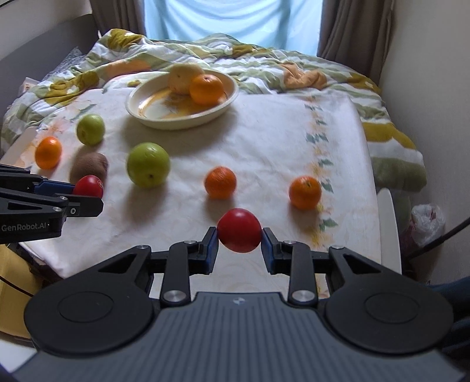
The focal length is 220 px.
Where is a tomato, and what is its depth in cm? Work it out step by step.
Pixel: (238, 228)
Opposite edges: (225, 246), (254, 216)
Size in the image = √((254 − 225)² + (246 − 216)²) = 42 px
True size ≈ 2.6 cm
Depth = focal length × true size / size in the image = 220 × 2.6 / 42 = 13.6 cm
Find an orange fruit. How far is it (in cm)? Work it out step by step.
Pixel: (305, 189)
Opposite edges: (305, 176), (305, 210)
Size in the image = 210 − 176 = 34 px
True size ≈ 3.6 cm
Depth = focal length × true size / size in the image = 220 × 3.6 / 34 = 23.3 cm
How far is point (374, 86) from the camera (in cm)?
87.6
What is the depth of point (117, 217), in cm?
22.1
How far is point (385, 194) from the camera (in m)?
0.21
